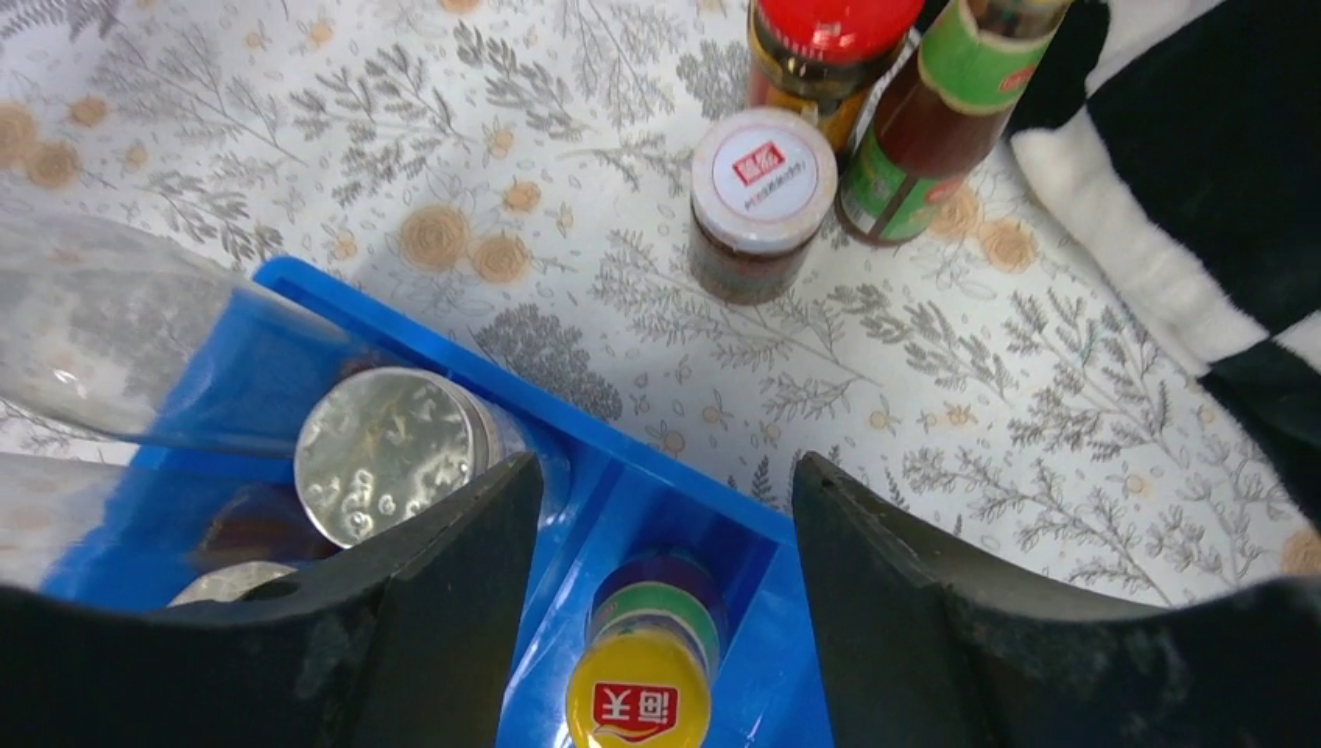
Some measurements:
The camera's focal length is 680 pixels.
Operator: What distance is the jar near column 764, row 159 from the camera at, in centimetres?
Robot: About 28 cm.
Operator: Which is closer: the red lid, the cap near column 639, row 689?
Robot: The cap.
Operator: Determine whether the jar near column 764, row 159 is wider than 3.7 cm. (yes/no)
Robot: Yes.
